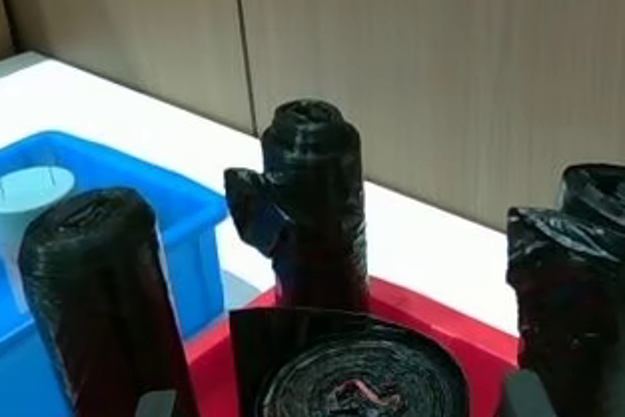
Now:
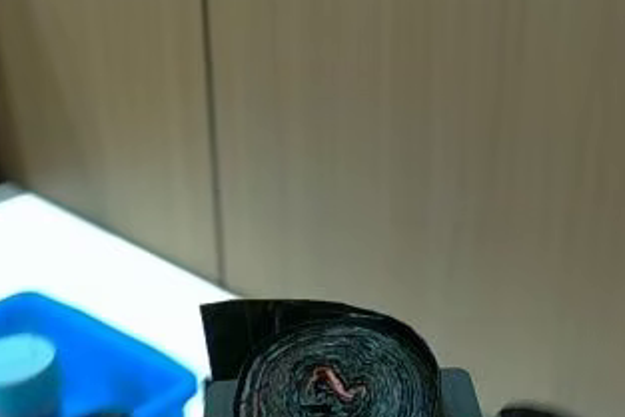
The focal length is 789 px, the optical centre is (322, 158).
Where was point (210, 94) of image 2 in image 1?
out of view
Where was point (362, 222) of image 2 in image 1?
[400, 45]
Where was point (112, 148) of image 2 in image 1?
out of view
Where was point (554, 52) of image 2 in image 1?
out of view
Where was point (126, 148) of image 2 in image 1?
out of view
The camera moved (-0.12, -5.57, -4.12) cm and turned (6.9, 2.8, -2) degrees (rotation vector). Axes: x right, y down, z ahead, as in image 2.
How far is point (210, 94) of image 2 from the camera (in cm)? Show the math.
Same point in image 1: out of view, so can't triangulate
Depth by eye ≈ 63.9 cm
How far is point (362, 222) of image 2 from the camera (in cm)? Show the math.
Same point in image 1: (400, 45)
Lens distortion: small
With the camera's turn undone = (400, 45) rotated by (-6.9, -2.8, 2) degrees = (363, 143)
Disparity in y = 143 − 222 = -79 px
Pixels from centre = 143 − 158 = -15 px
Depth = (focal length × move down − pixels from centre × move ahead) ÷ disparity = (789 × (-5.57) − (-15) × (-4.12)) ÷ (-79) = (-4394.73 − 61.8) ÷ (-79) = -4456.53 ÷ (-79) = 56.4 cm
